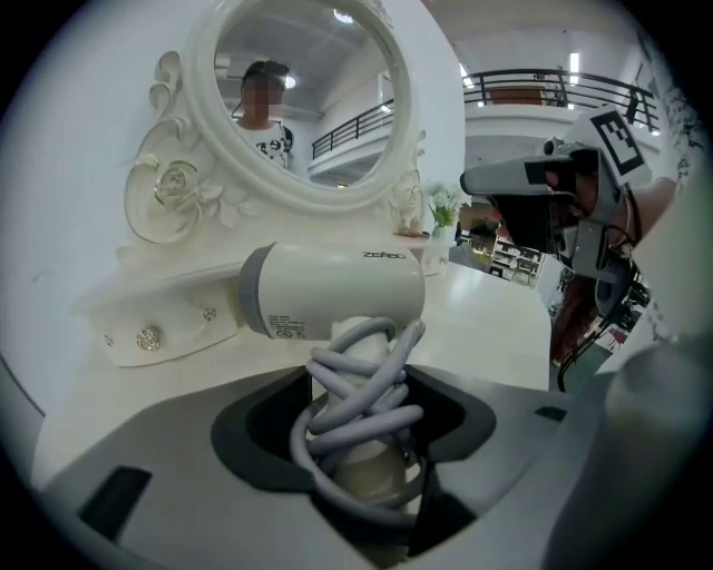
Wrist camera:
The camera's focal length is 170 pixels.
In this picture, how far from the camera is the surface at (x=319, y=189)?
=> roughly 274 mm
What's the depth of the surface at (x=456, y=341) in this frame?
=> roughly 198 mm
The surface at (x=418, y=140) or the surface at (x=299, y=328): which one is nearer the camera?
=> the surface at (x=299, y=328)
